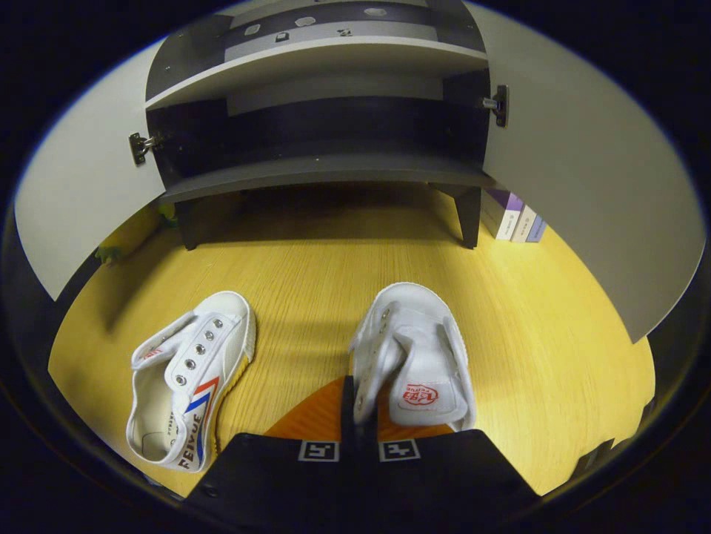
how far apart the open shoe cabinet at pixel (324, 167) and the wooden table at pixel (546, 334)
0.348 metres
Could you estimate how far the wooden table at pixel (546, 334) is from the camera?
0.204 metres
Which one is farther, camera-wise: the open shoe cabinet at pixel (324, 167) or pixel (475, 238)?
pixel (475, 238)
What's the z-distance of pixel (221, 364) from the camera?
0.160 metres
Find the depth of pixel (366, 261).
0.314 metres
For this image, determine the depth of pixel (185, 155).
0.302 metres
Quick check: how far is pixel (187, 281) from pixel (475, 238)?
0.440 metres
